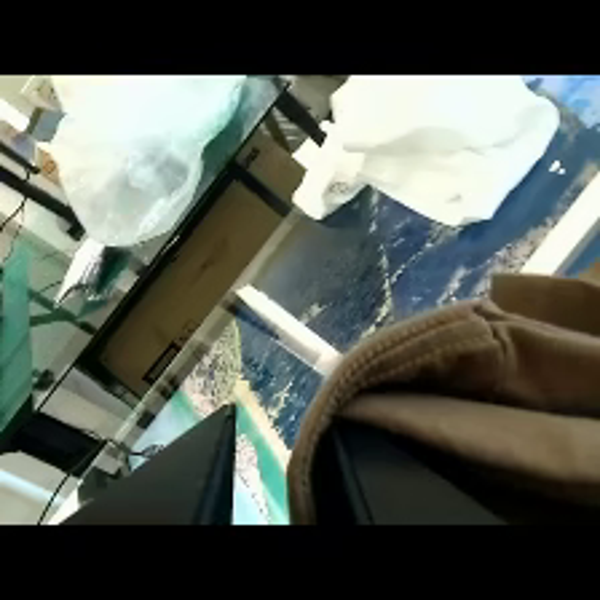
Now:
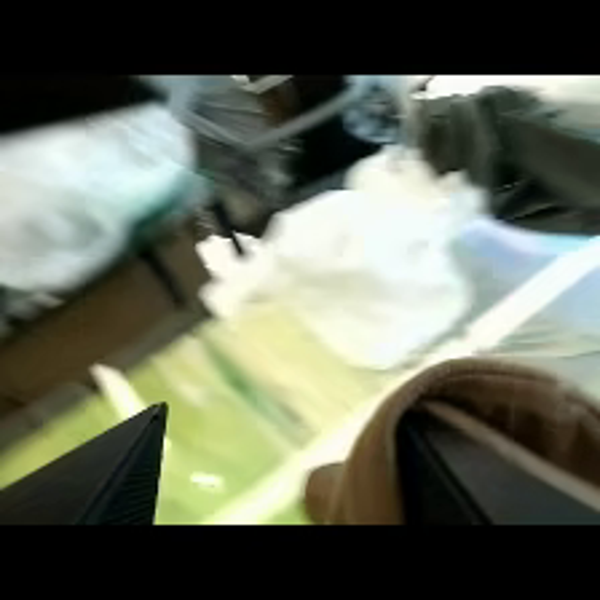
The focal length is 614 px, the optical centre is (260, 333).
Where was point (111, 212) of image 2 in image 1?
[195, 149]
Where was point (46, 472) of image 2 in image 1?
on the gripper
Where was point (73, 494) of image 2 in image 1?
on the gripper
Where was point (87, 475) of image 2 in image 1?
on the gripper
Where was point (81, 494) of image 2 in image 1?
on the gripper
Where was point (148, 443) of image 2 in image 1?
on the gripper
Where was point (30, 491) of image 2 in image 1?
on the gripper
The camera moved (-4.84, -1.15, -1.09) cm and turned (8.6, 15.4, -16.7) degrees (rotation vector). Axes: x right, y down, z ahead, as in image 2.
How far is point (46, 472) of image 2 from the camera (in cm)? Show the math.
In image 1: it moves with the camera, so can't triangulate
Depth: about 12.0 cm
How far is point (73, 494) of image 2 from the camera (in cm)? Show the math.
In image 1: it moves with the camera, so can't triangulate
Depth: about 11.1 cm
